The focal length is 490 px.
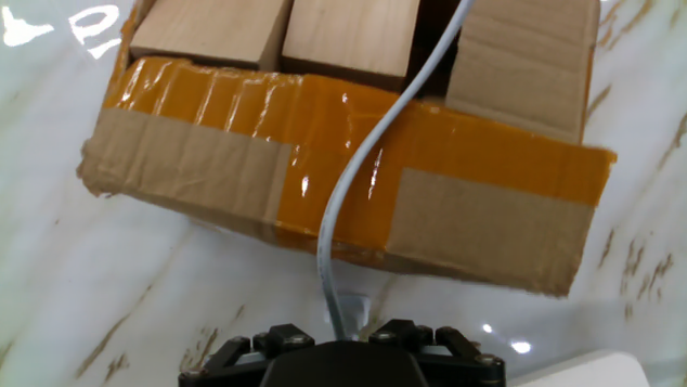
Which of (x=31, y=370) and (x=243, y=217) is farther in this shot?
(x=31, y=370)

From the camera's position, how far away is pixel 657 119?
34.8cm

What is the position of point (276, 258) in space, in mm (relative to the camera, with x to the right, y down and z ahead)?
(-45, 44, 330)

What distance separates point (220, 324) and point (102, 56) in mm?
218

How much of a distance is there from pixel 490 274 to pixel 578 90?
0.283 feet

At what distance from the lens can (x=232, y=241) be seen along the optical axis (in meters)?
0.333

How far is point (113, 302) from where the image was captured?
32.5cm

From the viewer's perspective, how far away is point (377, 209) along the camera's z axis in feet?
0.628

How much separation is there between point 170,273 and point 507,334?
225 millimetres

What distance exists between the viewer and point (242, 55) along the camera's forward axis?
0.213 m

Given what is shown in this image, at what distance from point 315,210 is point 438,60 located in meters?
0.074

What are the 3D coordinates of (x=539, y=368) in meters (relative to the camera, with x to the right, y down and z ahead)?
(0.124, 0.110, 0.309)

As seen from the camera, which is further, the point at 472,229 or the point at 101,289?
the point at 101,289

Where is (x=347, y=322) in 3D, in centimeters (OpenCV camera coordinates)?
(0.2, 8.4, 31.7)

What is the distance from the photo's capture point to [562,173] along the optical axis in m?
0.183

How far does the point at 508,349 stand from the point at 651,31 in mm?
259

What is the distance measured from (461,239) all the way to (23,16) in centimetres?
38.3

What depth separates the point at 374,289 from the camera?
32.3 centimetres

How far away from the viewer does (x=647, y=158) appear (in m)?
0.341

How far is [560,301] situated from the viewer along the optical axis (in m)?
0.319

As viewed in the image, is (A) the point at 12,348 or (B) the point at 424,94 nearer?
(B) the point at 424,94

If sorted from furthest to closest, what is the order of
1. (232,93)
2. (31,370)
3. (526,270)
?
(31,370)
(232,93)
(526,270)

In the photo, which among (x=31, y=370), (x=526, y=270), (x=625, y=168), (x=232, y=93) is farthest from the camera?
(x=625, y=168)
